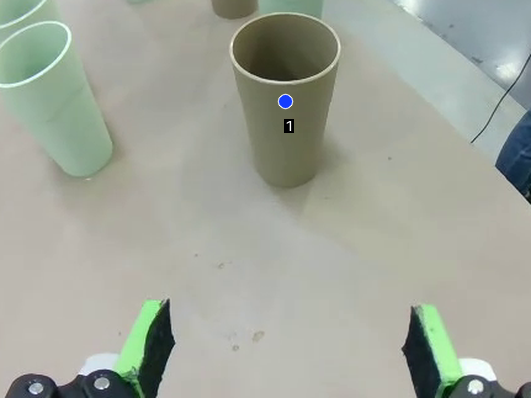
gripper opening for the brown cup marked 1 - 76 millimetres.
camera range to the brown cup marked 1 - 331 millimetres.
